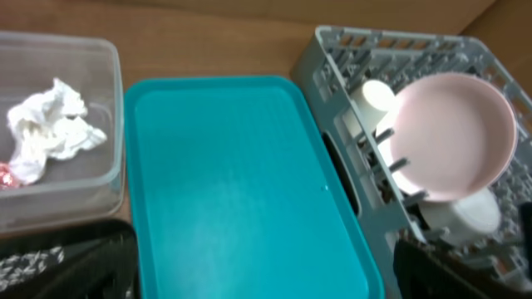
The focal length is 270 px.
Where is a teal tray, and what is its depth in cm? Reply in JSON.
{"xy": [250, 233], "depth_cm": 36.6}
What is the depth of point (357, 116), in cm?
39.7
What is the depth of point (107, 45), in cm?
31.6
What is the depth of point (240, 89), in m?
0.484
